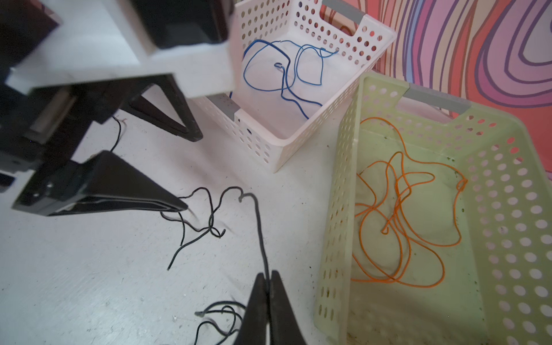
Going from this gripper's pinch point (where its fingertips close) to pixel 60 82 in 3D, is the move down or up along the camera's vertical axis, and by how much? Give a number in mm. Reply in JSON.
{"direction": "up", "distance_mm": 81}

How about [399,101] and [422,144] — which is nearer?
[399,101]

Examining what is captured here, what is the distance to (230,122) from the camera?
9.79 inches

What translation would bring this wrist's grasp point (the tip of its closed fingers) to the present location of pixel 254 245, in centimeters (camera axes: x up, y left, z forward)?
(-3.2, 1.2, 13.3)

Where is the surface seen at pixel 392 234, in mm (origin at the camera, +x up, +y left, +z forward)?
(-75, -162, 246)

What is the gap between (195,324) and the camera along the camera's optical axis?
191mm

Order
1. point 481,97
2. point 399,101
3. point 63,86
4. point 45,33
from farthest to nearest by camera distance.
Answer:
point 481,97, point 399,101, point 63,86, point 45,33

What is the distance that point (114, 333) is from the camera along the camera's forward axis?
0.18 m

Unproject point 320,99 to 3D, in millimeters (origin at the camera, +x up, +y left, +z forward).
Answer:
(117, -96, 335)

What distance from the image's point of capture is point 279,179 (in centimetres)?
26.7

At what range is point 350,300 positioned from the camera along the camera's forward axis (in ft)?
0.69

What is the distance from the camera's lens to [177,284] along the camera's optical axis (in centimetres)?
20.4

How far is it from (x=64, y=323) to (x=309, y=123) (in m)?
0.30

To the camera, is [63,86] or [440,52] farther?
[440,52]

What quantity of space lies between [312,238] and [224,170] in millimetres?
140

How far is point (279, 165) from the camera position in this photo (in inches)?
9.85

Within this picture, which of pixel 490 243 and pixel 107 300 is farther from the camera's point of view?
pixel 490 243

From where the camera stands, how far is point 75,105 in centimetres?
9.6

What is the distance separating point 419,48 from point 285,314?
48.7 cm

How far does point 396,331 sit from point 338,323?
129 millimetres

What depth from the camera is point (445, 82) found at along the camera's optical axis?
1.196ft

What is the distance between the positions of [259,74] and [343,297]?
33.1 centimetres

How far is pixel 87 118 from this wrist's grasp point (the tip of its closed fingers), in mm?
121

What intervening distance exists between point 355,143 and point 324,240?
111 mm

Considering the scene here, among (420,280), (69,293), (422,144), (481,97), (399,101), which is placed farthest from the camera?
(481,97)

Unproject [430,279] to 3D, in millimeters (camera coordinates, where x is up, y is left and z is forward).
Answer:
(-120, -196, 228)

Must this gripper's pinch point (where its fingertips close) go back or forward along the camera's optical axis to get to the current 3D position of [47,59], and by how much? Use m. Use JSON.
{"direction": "back", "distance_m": 0.029}
